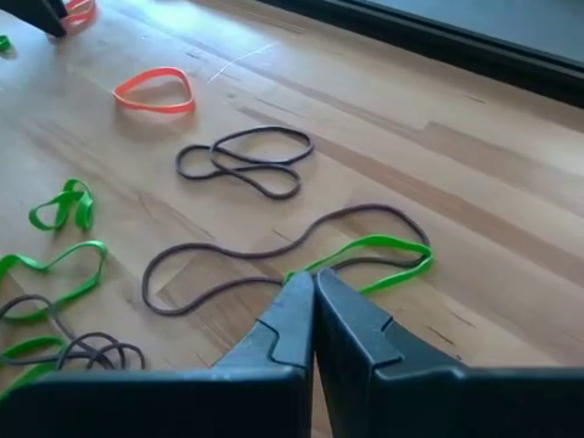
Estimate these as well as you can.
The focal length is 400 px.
> which one is more distant the spot at pixel (x=136, y=167) or the spot at pixel (x=96, y=296)
the spot at pixel (x=136, y=167)
> Along the viewing direction, how far away is the spot at pixel (x=185, y=215) in millimeters?
230 mm
> Camera-to-spot at pixel (x=265, y=340) range in millimeters?
66 mm
> How distant is the spot at pixel (x=174, y=129) from the spot at pixel (x=185, y=215) in millimeters?
81 mm
> depth of the spot at pixel (x=97, y=23)
Report lengths in millimeters.
380 mm
> is the camera less than 200 mm away from the spot at pixel (x=174, y=129)
Write 1 for yes and 0 for no.
0
